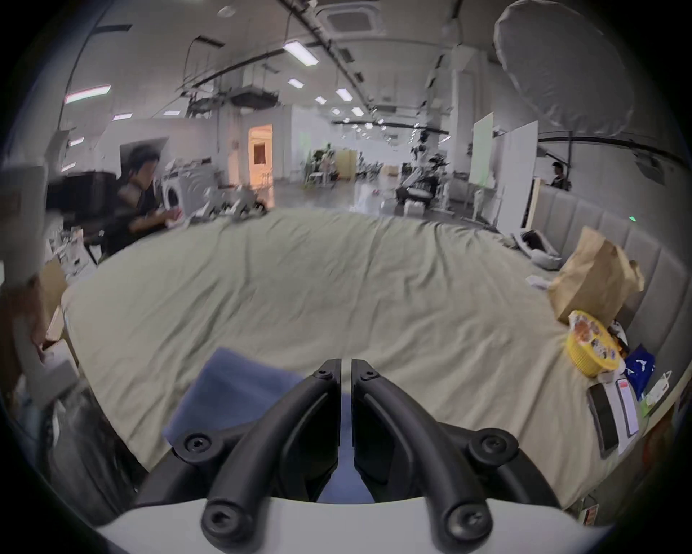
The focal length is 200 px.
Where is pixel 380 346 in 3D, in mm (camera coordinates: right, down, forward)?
(51, 103, 294)

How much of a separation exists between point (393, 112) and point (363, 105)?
41.64 inches

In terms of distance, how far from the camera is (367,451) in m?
0.070

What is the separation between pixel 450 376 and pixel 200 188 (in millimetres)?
2936

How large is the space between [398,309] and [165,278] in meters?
0.580

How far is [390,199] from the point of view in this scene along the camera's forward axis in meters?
4.343

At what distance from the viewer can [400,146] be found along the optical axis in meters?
5.708

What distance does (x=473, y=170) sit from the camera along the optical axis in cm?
323.6

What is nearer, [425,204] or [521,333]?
[521,333]

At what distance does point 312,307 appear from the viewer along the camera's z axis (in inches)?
14.21

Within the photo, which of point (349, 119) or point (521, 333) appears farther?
point (349, 119)

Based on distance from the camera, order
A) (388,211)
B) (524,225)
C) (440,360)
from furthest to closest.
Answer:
(388,211)
(524,225)
(440,360)

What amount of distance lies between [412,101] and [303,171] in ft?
14.841

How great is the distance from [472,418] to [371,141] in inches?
292.49

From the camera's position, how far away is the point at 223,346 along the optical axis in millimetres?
267

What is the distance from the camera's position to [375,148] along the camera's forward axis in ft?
19.469

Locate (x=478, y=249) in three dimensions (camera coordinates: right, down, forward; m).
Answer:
(0.506, -0.108, 0.675)

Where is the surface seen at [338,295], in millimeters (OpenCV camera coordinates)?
(-15, 34, 398)

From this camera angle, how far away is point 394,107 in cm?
529.8

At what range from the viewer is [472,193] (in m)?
4.178

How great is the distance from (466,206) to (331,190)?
134.85 inches

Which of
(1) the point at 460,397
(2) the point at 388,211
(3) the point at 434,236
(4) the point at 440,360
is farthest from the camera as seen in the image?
(2) the point at 388,211

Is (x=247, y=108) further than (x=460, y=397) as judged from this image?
Yes
